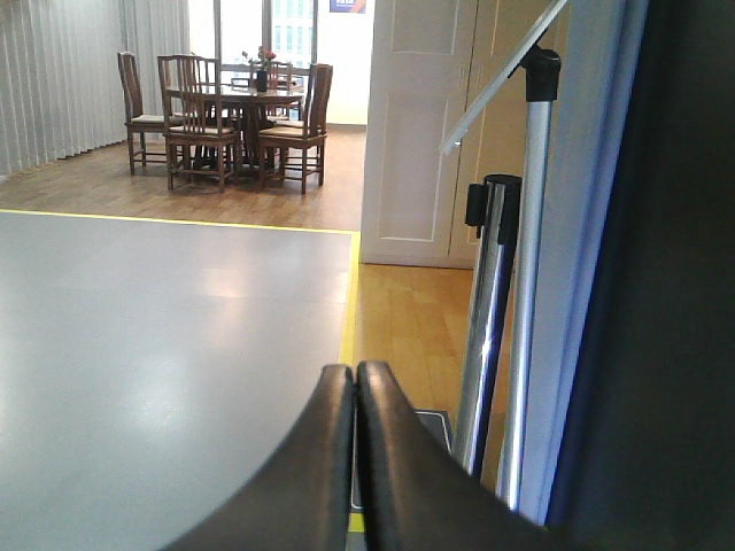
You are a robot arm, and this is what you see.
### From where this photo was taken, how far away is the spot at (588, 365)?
101.5 cm.

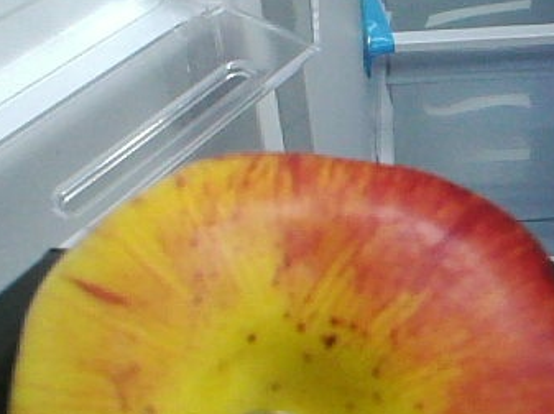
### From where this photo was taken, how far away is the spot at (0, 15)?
25.5 cm.

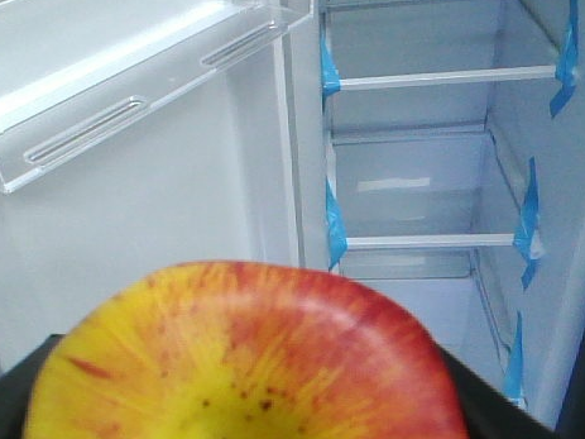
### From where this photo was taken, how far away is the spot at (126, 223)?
47.0 cm.

